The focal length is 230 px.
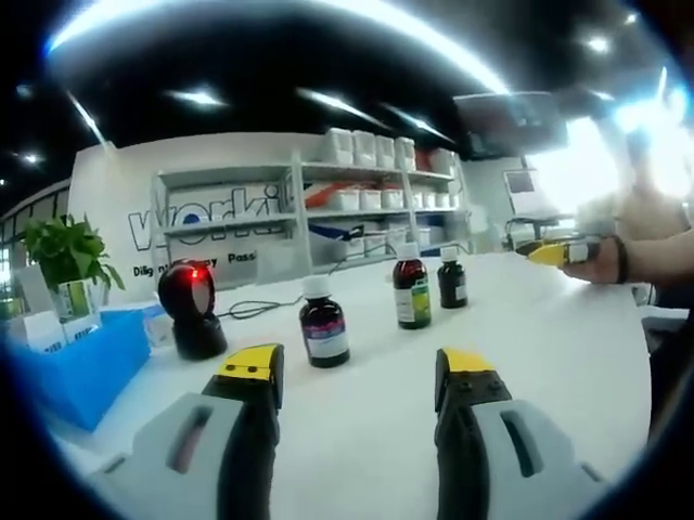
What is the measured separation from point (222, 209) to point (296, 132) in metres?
1.486

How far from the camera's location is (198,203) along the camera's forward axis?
2121 millimetres

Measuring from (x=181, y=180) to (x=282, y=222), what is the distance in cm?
132.1

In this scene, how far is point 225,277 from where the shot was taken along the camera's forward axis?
2255mm

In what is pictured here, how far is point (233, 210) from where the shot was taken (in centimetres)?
235.6

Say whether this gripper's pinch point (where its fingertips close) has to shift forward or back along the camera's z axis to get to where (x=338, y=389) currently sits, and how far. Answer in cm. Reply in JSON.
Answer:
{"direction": "forward", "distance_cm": 5.4}

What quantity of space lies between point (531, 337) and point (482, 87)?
4191mm

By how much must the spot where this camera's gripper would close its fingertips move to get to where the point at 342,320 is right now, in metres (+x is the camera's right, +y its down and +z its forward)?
(-0.010, 0.016, 0.108)

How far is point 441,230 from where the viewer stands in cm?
365.7

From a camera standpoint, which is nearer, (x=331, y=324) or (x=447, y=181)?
(x=331, y=324)

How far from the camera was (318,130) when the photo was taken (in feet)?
9.662

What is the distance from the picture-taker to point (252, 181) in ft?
8.075

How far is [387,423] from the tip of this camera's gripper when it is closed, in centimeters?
6.8

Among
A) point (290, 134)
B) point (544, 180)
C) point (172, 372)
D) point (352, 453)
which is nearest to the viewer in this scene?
point (352, 453)

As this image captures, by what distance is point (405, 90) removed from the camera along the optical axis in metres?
2.809

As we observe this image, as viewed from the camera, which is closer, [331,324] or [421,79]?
[331,324]

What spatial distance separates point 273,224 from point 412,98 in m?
2.950

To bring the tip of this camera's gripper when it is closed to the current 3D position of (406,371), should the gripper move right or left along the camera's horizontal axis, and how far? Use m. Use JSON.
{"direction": "right", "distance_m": 0.052}

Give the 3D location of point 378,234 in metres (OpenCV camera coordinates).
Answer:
(0.289, -0.249, 2.625)

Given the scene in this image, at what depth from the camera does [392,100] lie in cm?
303.9

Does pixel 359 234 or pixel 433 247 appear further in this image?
pixel 433 247

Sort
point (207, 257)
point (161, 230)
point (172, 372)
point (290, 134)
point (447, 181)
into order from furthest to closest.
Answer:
point (447, 181) → point (290, 134) → point (207, 257) → point (161, 230) → point (172, 372)

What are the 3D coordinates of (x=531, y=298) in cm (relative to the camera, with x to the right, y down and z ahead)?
(29.4, 7.0, 29.1)

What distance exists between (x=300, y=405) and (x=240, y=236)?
2.568 meters

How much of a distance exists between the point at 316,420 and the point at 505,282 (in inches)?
18.80

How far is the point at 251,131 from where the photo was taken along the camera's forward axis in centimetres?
247.3

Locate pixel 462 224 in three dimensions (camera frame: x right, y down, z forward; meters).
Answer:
(1.945, -0.562, 3.771)
